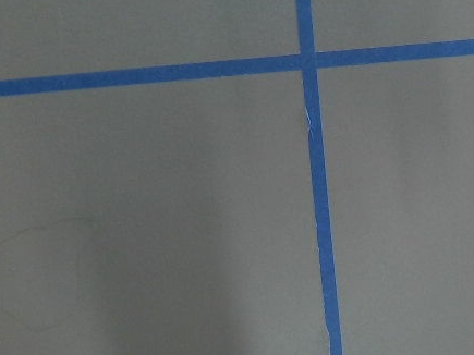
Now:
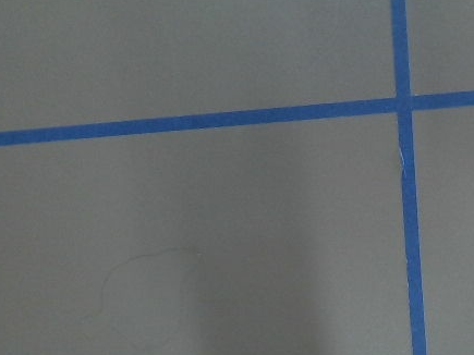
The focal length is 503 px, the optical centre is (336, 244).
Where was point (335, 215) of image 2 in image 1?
[240, 178]
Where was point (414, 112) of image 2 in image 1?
[319, 70]
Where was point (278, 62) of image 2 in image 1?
[173, 16]
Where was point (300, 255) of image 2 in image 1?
[205, 221]
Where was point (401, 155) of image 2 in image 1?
[307, 115]
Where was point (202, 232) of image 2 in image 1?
[98, 200]
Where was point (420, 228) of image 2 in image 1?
[328, 190]
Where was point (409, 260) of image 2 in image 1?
[318, 224]
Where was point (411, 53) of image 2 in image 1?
[314, 8]
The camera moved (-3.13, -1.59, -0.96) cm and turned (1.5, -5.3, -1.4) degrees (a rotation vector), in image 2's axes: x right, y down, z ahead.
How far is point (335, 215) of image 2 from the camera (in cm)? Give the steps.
Same point in image 1: (240, 178)
Lens distortion: small
With the camera's turn undone = (240, 178) rotated by (-1.5, 5.3, 1.4) degrees = (289, 190)
Shift in x = 289 - 335 = -46 px
Pixels from centre = 289 - 336 = -47 px
Depth = (focal length · move right - pixels from centre · move ahead) / shift = (503 · (-3.13) - (-47) · (-0.96)) / (-46) = (-1574.39 - 45.12) / (-46) = -1619.51 / (-46) = 35.2 cm
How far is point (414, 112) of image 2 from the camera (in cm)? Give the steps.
Same point in image 1: (319, 70)
Lens distortion: small
With the camera's turn undone = (319, 70) rotated by (-1.5, 5.3, 1.4) degrees = (370, 85)
Shift in x = 370 - 414 = -44 px
Pixels from centre = 370 - 336 = 34 px
Depth = (focal length · move right - pixels from centre · move ahead) / shift = (503 · (-3.13) - 34 · (-0.96)) / (-44) = (-1574.39 - (-32.64)) / (-44) = -1541.75 / (-44) = 35.0 cm
